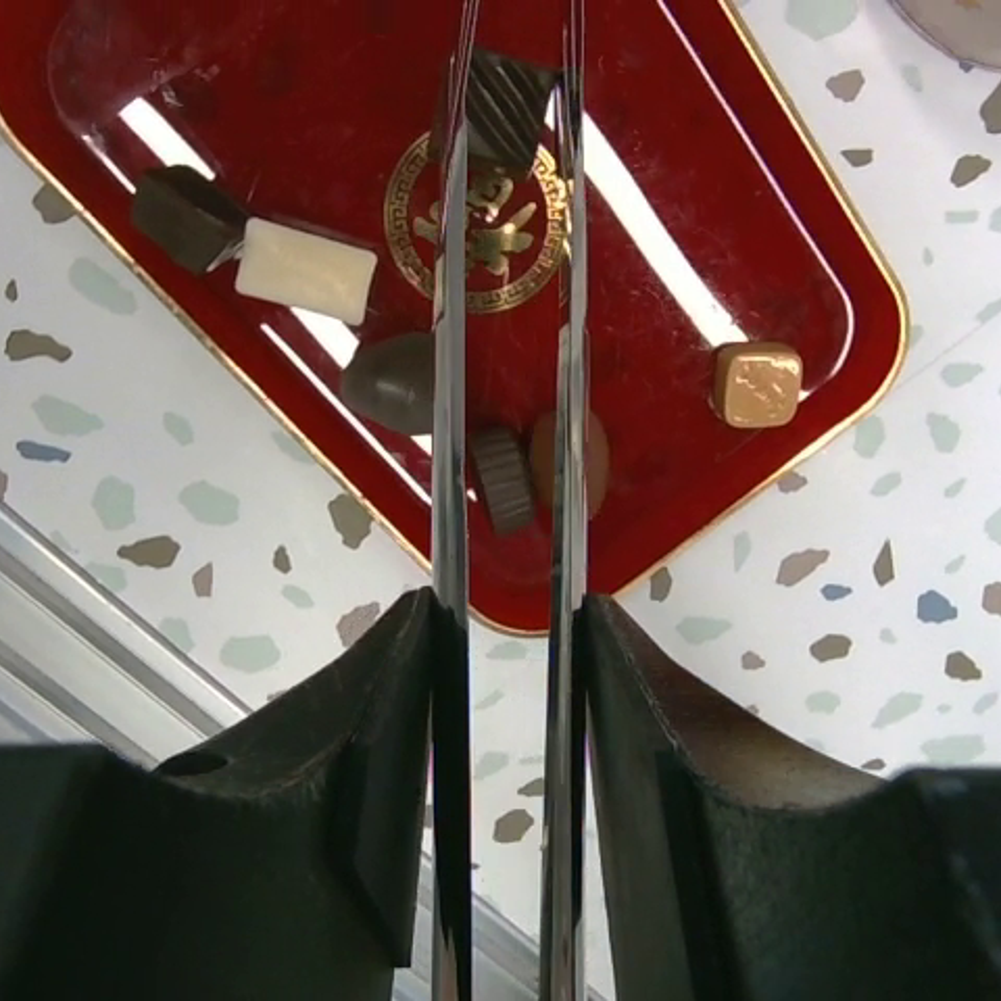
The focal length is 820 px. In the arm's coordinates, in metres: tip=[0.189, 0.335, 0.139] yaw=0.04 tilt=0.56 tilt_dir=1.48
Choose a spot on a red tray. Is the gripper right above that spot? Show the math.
Red tray: pixel (251, 82)
Going straight down, the gripper lands at: (485, 461)
Offset right in the image: about -0.063 m
Offset up in the image: about 0.106 m
Image right, in the arm's axes = (cos(yaw), sin(yaw)) = (cos(0.04), sin(0.04)) = (0.999, 0.040)
Image up, in the arm's axes = (-sin(yaw), cos(yaw)) = (-0.040, 0.999)
Move = offset right * image right + offset up * image up = -0.063 * (0.999, 0.040) + 0.106 * (-0.040, 0.999) = (-0.067, 0.103) m
Target = tip + move = (0.189, 0.335) + (-0.067, 0.103) = (0.122, 0.438) m
Length of the move = sqrt((-0.067)^2 + 0.103^2) = 0.123 m
Lined up (within 0.02 m)? 0.123 >= 0.02, so no
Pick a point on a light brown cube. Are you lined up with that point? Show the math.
Light brown cube: pixel (758, 382)
Going straight down, the gripper lands at: (485, 461)
Offset right in the image: about 0.087 m
Offset up in the image: about 0.021 m
Image right, in the arm's axes = (cos(yaw), sin(yaw)) = (cos(0.04), sin(0.04)) = (0.999, 0.040)
Image up, in the arm's axes = (-sin(yaw), cos(yaw)) = (-0.040, 0.999)
Move = offset right * image right + offset up * image up = 0.087 * (0.999, 0.040) + 0.021 * (-0.040, 0.999) = (0.086, 0.024) m
Target = tip + move = (0.189, 0.335) + (0.086, 0.024) = (0.275, 0.359) m
Length of the move = sqrt(0.086^2 + 0.024^2) = 0.089 m
Lined up (within 0.02 m)? 0.089 >= 0.02, so no
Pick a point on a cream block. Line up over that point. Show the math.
Cream block: pixel (307, 272)
Going straight down, the gripper lands at: (485, 461)
Offset right in the image: about -0.049 m
Offset up in the image: about 0.055 m
Image right, in the arm's axes = (cos(yaw), sin(yaw)) = (cos(0.04), sin(0.04)) = (0.999, 0.040)
Image up, in the arm's axes = (-sin(yaw), cos(yaw)) = (-0.040, 0.999)
Move = offset right * image right + offset up * image up = -0.049 * (0.999, 0.040) + 0.055 * (-0.040, 0.999) = (-0.051, 0.053) m
Target = tip + move = (0.189, 0.335) + (-0.051, 0.053) = (0.138, 0.388) m
Length of the move = sqrt((-0.051)^2 + 0.053^2) = 0.074 m
Already lined up (within 0.02 m)? 0.074 >= 0.02, so no
